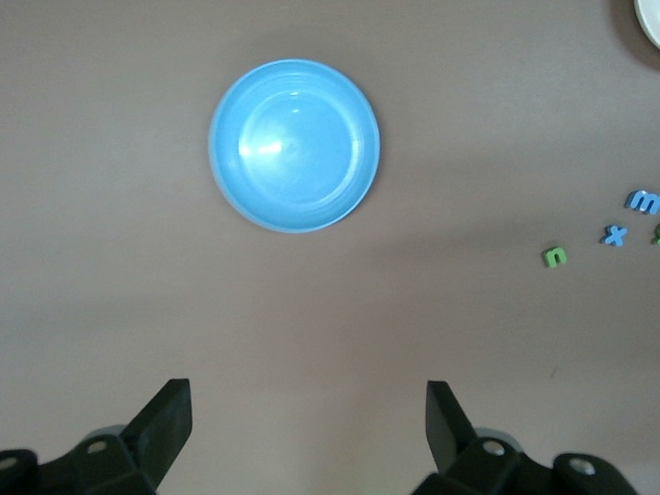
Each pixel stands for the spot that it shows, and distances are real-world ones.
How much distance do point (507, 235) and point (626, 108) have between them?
0.676ft

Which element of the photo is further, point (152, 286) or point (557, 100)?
point (152, 286)

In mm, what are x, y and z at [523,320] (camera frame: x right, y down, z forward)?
(263, 95, 550)

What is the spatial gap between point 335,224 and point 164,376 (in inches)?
12.91

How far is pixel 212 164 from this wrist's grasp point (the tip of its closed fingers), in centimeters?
37.3

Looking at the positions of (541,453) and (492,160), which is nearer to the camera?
(492,160)

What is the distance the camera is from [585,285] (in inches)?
21.25

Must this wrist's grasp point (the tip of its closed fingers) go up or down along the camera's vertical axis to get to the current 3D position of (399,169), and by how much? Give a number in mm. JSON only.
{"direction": "up", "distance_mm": 166}

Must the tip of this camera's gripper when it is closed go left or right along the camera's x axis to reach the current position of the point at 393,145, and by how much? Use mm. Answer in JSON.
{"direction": "right", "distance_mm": 85}

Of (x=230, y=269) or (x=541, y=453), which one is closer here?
(x=230, y=269)

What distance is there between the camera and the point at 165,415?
0.421 feet

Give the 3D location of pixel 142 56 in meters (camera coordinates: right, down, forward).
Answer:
(-0.226, -0.232, 0.469)

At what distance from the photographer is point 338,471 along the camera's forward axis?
60.6 centimetres

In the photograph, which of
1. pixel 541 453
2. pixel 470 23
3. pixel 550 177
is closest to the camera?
pixel 470 23

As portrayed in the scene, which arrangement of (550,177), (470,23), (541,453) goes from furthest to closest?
(541,453) > (550,177) > (470,23)

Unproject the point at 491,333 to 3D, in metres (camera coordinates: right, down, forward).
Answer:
(0.220, 0.114, 0.554)

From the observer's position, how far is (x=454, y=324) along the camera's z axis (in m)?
0.551

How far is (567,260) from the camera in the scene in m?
0.532

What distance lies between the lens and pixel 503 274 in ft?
1.756

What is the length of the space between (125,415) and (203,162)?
38.8 cm

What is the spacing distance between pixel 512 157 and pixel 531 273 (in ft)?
0.520

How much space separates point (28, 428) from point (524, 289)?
74.0cm

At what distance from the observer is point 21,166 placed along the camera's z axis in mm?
498

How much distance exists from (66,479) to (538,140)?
1.795 ft

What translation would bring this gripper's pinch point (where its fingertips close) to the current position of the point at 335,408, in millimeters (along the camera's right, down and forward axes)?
(14, 166, 416)

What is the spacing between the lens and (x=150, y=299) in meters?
0.540

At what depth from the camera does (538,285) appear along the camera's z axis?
539 mm
